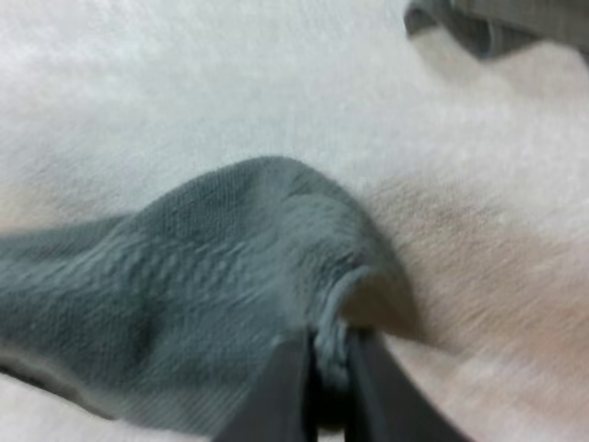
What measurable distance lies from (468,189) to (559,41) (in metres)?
0.10

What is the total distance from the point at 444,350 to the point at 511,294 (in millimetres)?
54

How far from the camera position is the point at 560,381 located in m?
0.33

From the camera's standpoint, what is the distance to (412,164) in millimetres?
389

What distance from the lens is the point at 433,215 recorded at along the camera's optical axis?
0.38 m

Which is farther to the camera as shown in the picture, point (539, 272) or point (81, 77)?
point (81, 77)

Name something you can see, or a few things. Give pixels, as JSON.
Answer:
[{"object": "towel", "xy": [183, 303]}]

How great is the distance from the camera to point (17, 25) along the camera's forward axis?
555 millimetres

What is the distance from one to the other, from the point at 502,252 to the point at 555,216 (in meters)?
0.04

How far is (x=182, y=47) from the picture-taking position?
47.8 cm

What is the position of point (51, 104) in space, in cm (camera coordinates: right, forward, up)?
(-23.0, 52.0, 11.5)

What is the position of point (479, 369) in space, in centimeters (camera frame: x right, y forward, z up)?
(11.1, 35.0, -8.7)

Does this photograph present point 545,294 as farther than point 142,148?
No

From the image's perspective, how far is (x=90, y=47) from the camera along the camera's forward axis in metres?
0.52

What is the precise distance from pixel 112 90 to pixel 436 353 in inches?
13.82

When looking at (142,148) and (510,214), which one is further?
(142,148)

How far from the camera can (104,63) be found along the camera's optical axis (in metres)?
0.51

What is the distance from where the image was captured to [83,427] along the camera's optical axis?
1.452 ft
